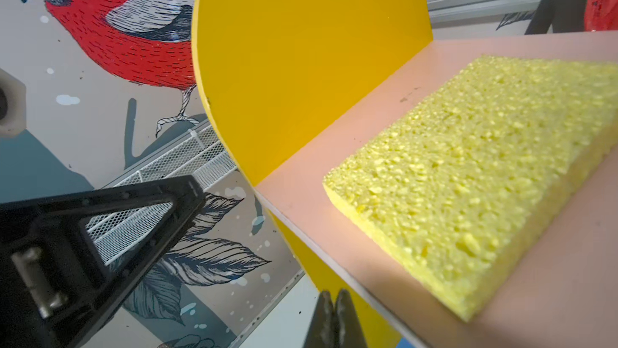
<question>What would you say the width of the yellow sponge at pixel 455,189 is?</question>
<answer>7.7 centimetres</answer>
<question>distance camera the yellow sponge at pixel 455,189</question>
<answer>10.1 centimetres</answer>
